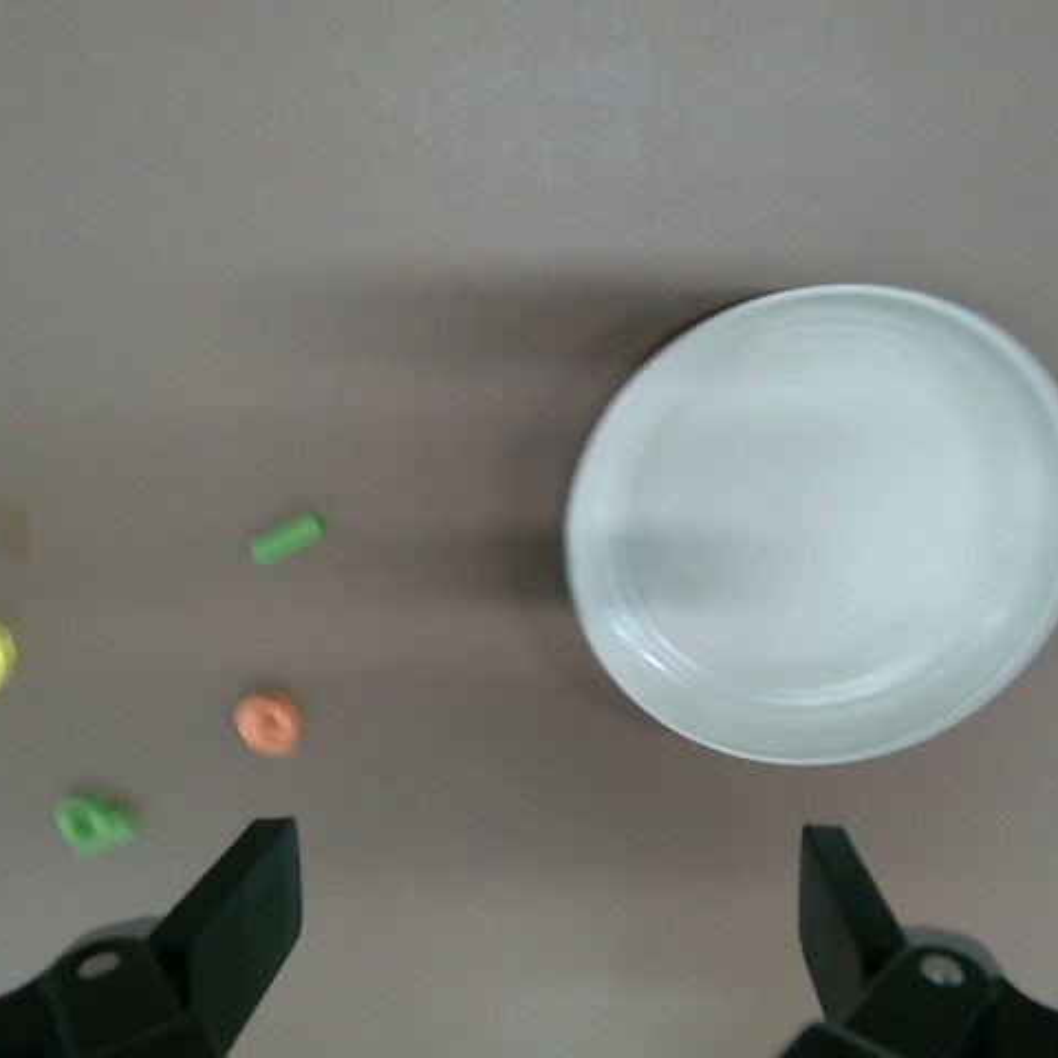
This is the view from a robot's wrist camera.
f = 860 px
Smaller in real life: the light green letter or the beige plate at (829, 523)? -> the light green letter
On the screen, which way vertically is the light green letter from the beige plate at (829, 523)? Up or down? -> down
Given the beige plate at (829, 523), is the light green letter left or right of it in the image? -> left
